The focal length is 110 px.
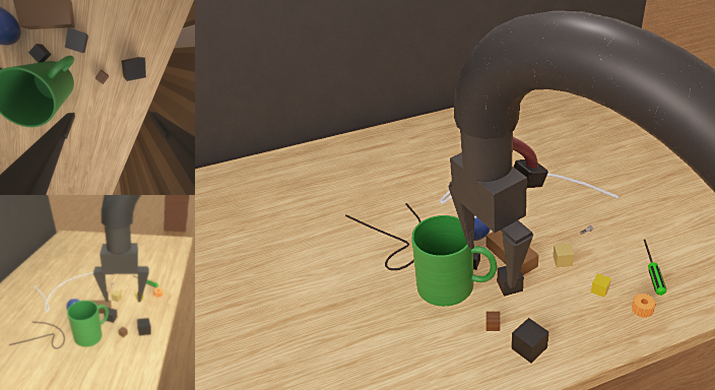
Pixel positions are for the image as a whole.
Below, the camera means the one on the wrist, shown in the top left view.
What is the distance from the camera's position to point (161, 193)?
0.52 meters

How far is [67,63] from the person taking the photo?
0.512 ft

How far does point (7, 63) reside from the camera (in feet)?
0.77

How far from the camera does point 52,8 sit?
17.4 cm

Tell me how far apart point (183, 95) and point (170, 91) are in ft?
0.31

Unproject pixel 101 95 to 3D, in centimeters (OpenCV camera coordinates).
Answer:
(1.0, -0.5, 25.5)

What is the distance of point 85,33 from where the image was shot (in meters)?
0.18

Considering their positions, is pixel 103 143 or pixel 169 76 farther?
pixel 169 76

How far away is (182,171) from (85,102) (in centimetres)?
49.5

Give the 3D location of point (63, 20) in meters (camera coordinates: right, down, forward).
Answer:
(-0.055, -0.126, 0.180)

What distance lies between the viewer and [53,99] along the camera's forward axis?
149 millimetres

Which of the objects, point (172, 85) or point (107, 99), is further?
point (172, 85)

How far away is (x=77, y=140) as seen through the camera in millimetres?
310

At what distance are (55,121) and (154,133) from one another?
0.60 metres

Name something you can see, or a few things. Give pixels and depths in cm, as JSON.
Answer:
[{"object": "cube", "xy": [102, 77], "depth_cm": 21.9}, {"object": "block", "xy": [44, 13], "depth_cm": 17.7}, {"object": "mug", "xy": [30, 92], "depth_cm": 22.7}]

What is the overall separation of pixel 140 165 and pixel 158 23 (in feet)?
2.73

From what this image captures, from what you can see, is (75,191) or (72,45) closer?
(72,45)

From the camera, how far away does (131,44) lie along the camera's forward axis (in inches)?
8.37
